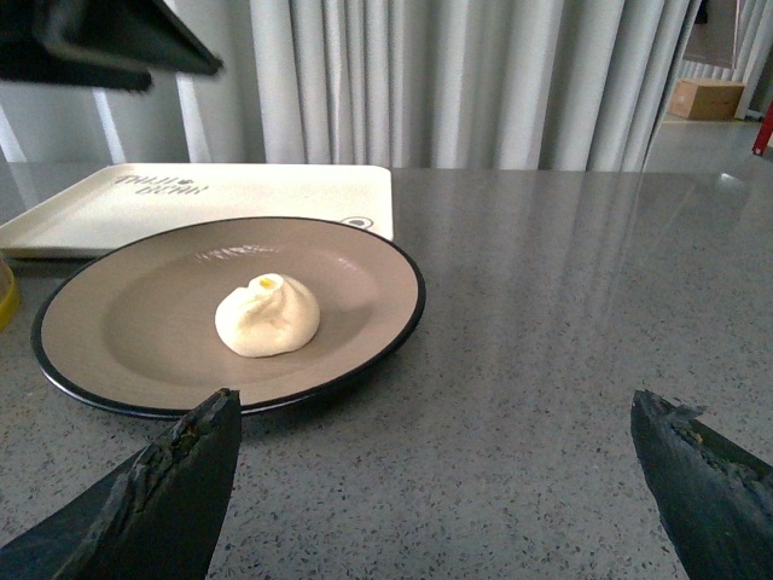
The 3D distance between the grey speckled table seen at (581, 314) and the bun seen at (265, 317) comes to 23.9 centimetres.
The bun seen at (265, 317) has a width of 6.0 centimetres.
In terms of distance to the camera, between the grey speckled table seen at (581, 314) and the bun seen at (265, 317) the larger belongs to the grey speckled table.
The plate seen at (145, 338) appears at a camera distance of 29.3 centimetres.
